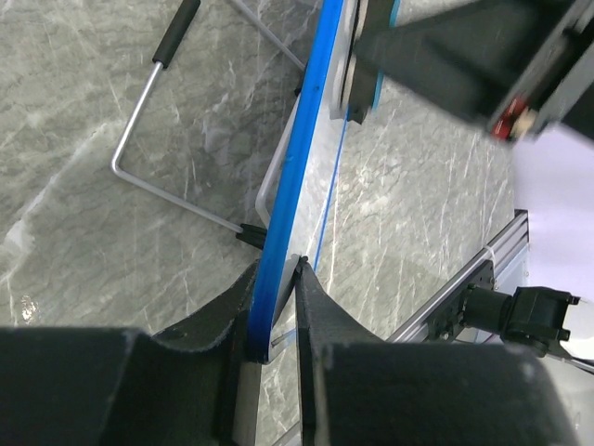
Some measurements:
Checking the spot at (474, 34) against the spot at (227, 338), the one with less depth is the spot at (227, 338).
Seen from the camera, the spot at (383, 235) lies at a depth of 0.422 m.
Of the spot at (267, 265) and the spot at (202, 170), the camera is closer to the spot at (267, 265).
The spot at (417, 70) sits 0.183 m from the camera.
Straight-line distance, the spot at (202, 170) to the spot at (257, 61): 0.099 m.
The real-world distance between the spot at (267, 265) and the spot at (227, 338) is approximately 0.040 m.
